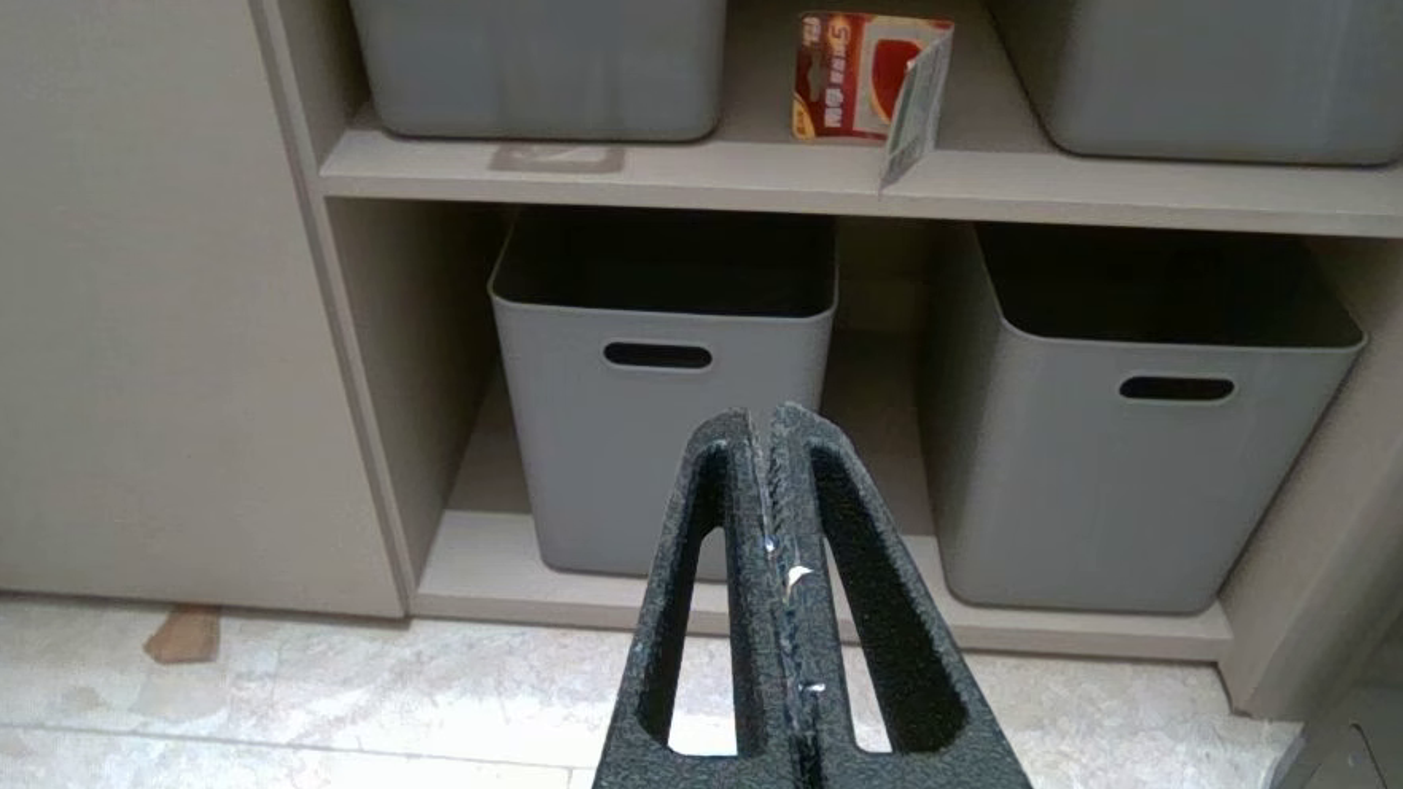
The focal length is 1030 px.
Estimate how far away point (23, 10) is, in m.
0.587
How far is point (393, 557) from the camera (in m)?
0.881
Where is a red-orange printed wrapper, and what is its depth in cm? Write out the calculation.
Location: (855, 54)
Edges: (866, 138), (876, 14)
Span in the image = √((876 − 866)² + (138 − 14)²) = 124 px
Actual span ≈ 7.8 cm
Depth = focal length × actual span / span in the image = 1030 × 7.8 / 124 = 64.8 cm
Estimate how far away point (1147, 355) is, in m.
0.711
